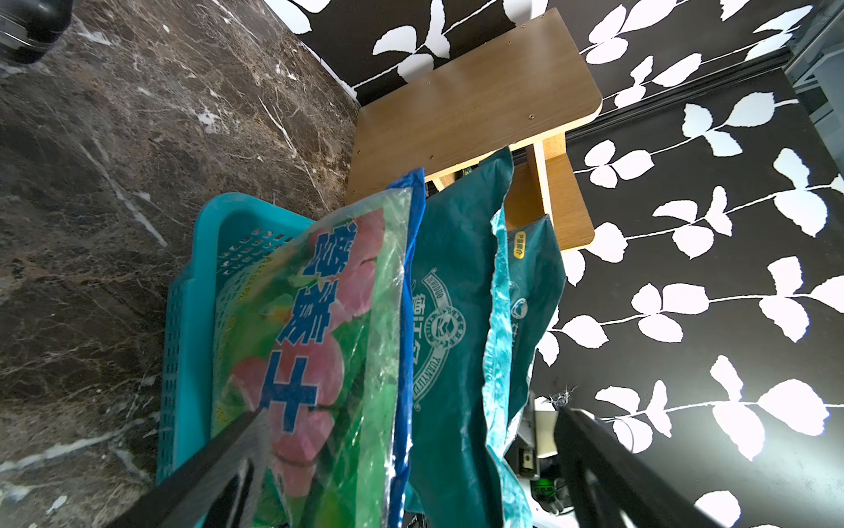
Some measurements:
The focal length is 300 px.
Operator: Which of these is nearer to the robot's fingertips: the green fertilizer bag at (464, 490) or the teal bag at (537, 273)?
Robot: The green fertilizer bag
